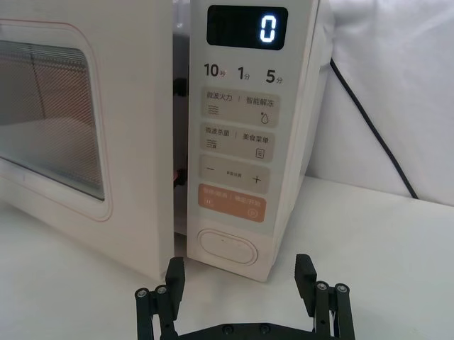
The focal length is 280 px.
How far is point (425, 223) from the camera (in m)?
0.392
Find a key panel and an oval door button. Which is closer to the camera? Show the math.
Key panel: at (235, 142), depth ≈ 20.9 cm
Oval door button: at (227, 248), depth ≈ 25.2 cm
Depths: 20.9 < 25.2
Answer: key panel
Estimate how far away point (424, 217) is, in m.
0.406
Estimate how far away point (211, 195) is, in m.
0.235
